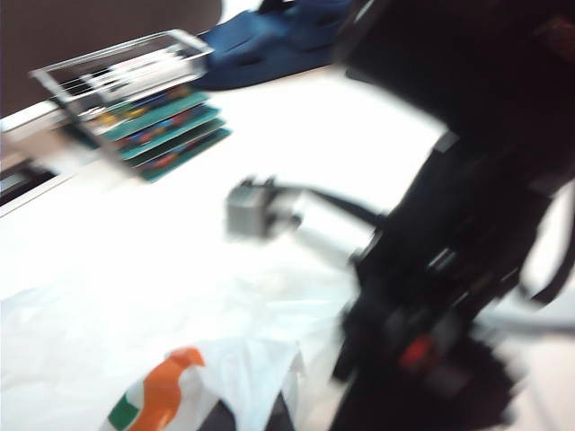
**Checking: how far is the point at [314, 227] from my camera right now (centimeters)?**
38cm

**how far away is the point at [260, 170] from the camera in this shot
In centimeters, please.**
45cm

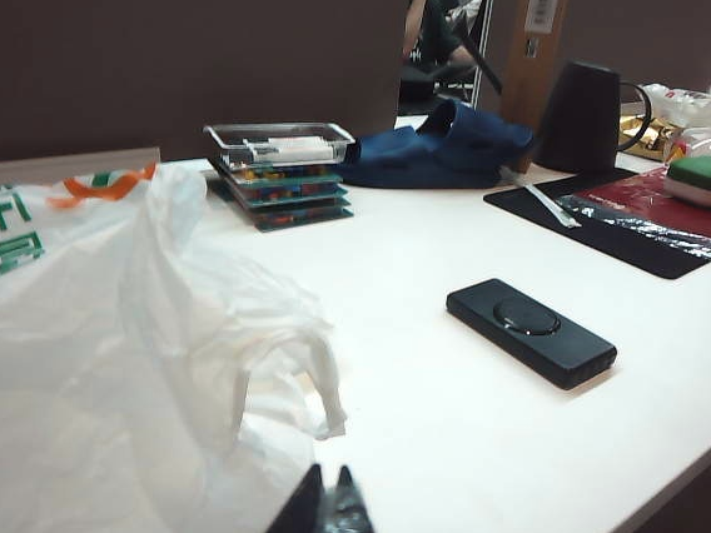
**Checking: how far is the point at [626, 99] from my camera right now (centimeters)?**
114cm

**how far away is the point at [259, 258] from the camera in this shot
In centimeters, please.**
60cm

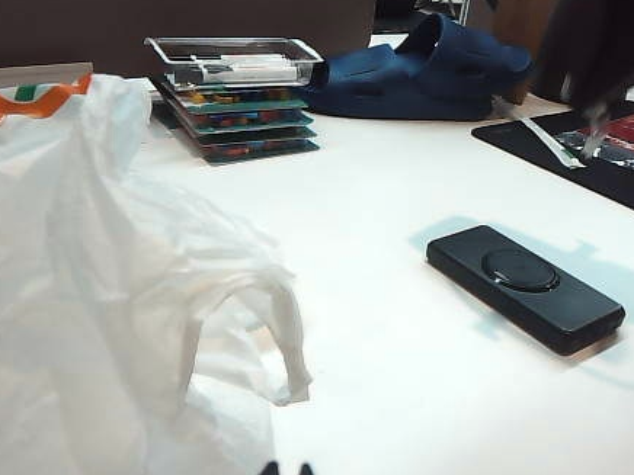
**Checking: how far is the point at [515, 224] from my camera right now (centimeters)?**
60cm

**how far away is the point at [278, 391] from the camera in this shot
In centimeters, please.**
30cm

